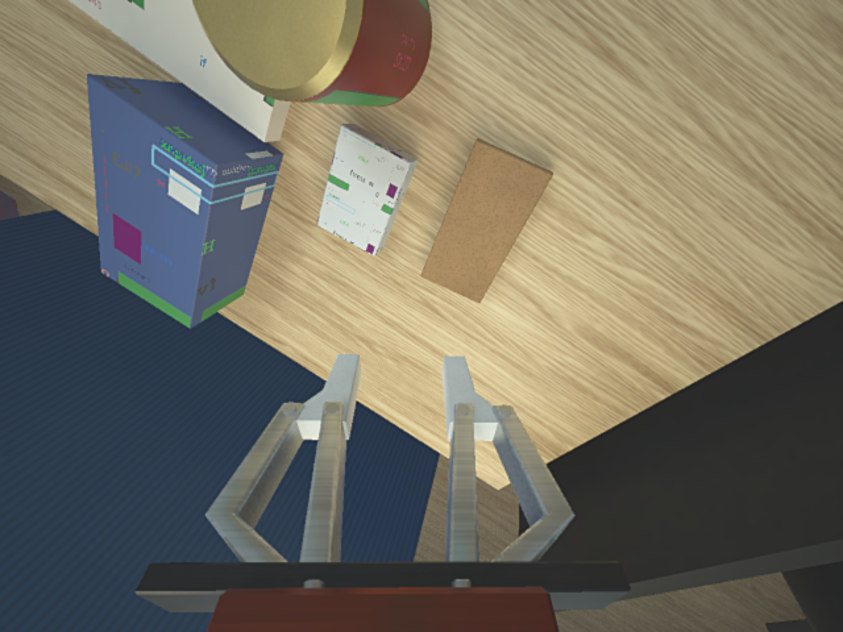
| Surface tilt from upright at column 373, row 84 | 0° |
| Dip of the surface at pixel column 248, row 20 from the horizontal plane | 0° |
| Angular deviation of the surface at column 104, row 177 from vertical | 90° |
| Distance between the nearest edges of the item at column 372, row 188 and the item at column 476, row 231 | 3 centimeters |
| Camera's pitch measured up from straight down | 35° |
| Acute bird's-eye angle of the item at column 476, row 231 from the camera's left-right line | 70° |
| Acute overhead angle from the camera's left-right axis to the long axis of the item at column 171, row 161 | 58° |
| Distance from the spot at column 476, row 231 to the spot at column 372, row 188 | 8 centimeters |
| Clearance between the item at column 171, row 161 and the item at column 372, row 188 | 5 centimeters |
